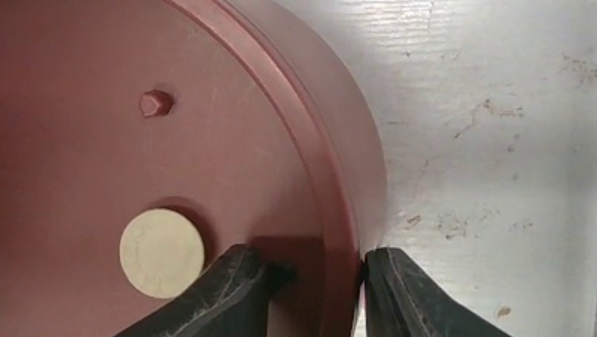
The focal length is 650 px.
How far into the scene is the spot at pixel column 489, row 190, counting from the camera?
0.223 m.
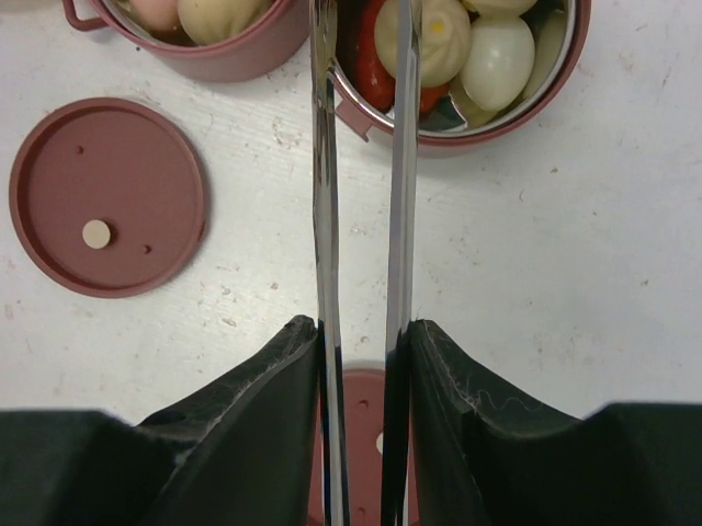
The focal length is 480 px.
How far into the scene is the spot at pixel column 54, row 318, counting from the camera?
0.377 m.
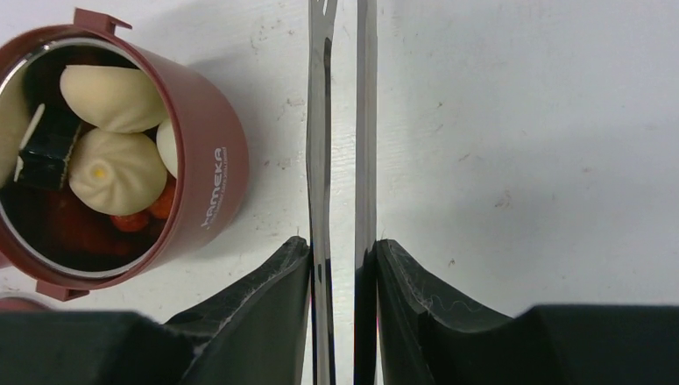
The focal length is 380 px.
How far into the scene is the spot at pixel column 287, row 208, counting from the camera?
0.286 m.
